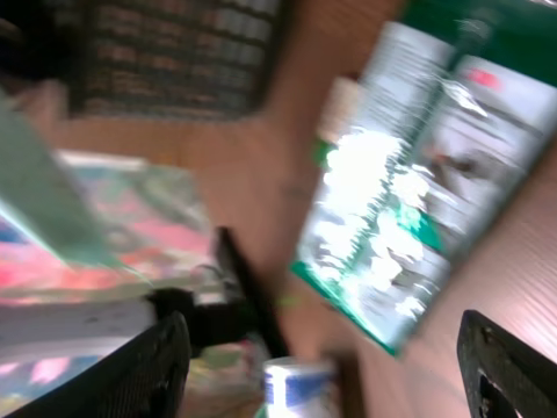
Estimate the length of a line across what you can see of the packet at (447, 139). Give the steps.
Real size ≈ 13.8 cm
Edge pixels: (363, 77), (514, 189)
Size in pixels = sqrt((514 - 363)^2 + (189 - 77)^2) = 188 px
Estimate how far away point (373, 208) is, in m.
0.311
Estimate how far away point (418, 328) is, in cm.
32.8
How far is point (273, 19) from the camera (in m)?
0.519
